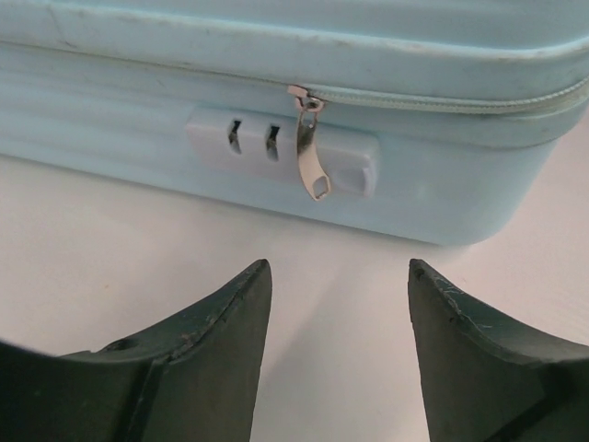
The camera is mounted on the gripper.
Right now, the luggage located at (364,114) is 5.8 cm from the gripper tips.
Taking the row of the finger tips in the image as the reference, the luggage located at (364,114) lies above it.
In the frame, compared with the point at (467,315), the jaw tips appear higher.
